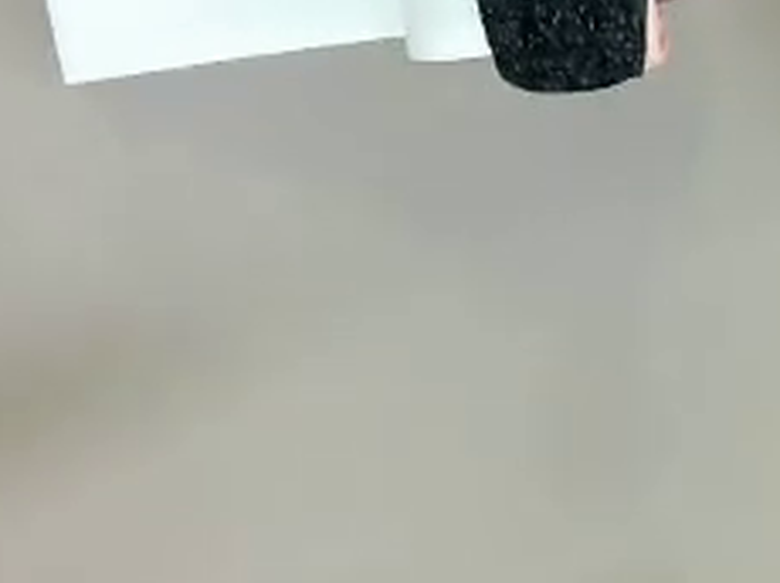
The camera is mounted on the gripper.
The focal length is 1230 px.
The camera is 282 mm above the work surface.
